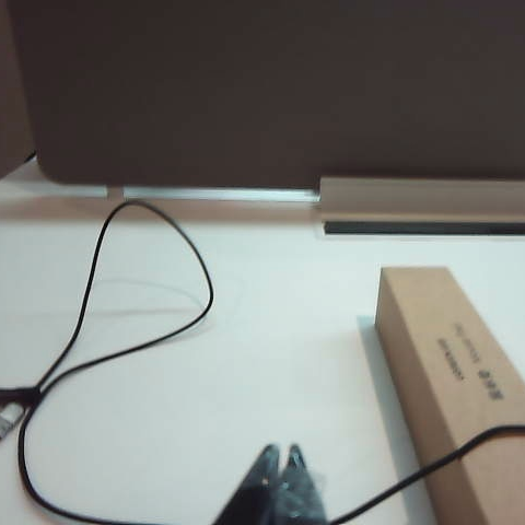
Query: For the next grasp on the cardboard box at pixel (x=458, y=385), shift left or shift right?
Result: Right
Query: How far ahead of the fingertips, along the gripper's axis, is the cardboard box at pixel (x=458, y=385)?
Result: Roughly 184 millimetres
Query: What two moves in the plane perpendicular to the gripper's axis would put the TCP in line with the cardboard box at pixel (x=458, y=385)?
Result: 92 millimetres to the right and 149 millimetres down
